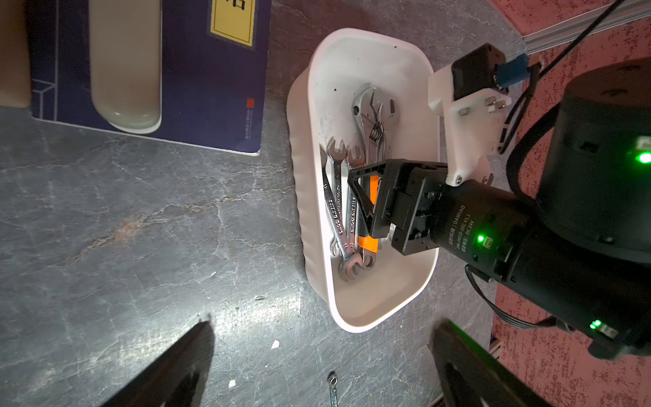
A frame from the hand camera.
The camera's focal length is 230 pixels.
Input: Looking at the image, how far left or right of the fingertips is the white storage box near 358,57?
Output: Right: 0.033 metres
Input: Does the TCP fall short of the white storage box after 0.45 metres along its heading? Answer yes or no.
Output: No
Input: How far should the hand move laterally to line up with the wrench near 351,260?
Output: Right: 0.034 metres
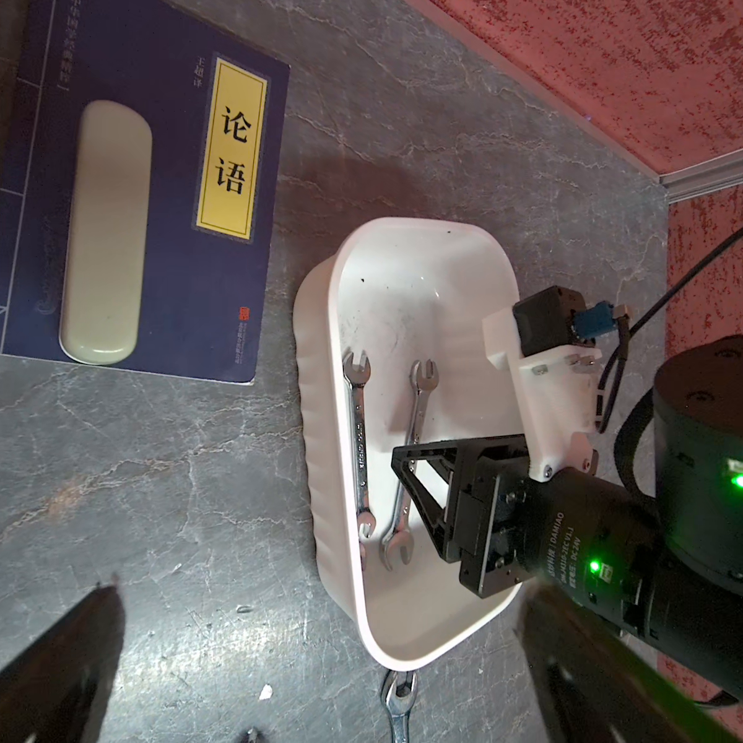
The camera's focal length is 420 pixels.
Input: Looking at the image, how far left or right of the fingertips is the wrench near 424,380?
Output: Right: 0.081 metres
Input: Does the TCP fall short of the wrench near 424,380 after 0.1 metres along its heading? Answer yes or no.
Output: Yes
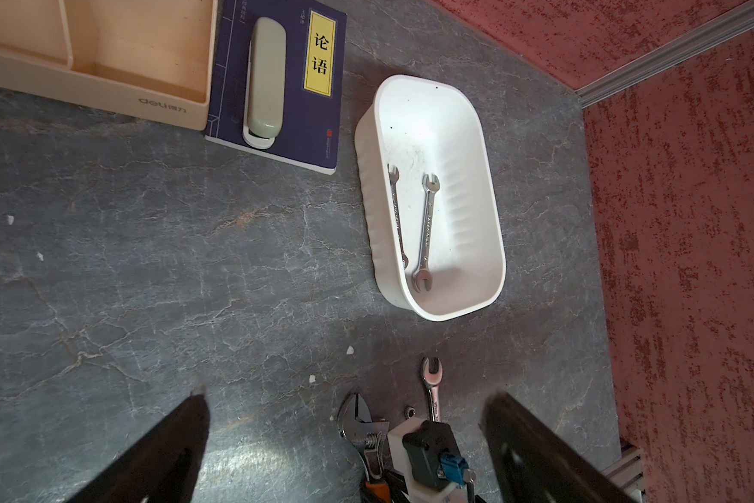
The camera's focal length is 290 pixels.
Input: Looking at the image, how far left or right of the fingertips is the white storage box near 420,126?
Output: Right: 0.100 metres
Input: Does the TCP fall short of the white storage box near 420,126 after 0.2 metres along its heading? Answer yes or no.
Output: Yes
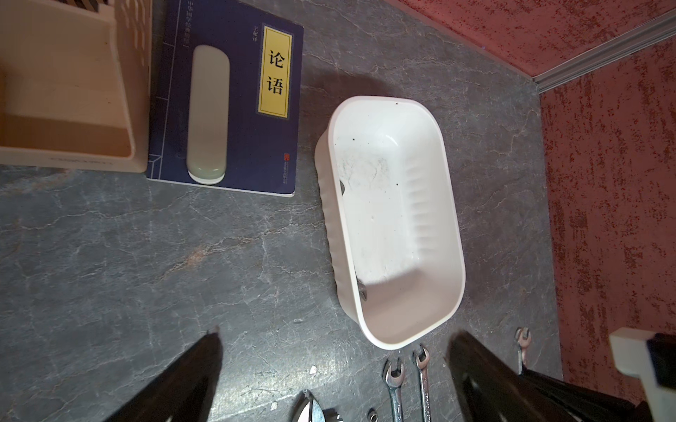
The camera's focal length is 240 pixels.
Input: Looking at the image, how far left or right of the fingertips is the wrench near 393,375?
Output: Right: 0.077 metres
Input: Does the TCP fall short of the wrench near 393,375 after 0.054 metres along its heading? Answer yes or no.
Output: Yes
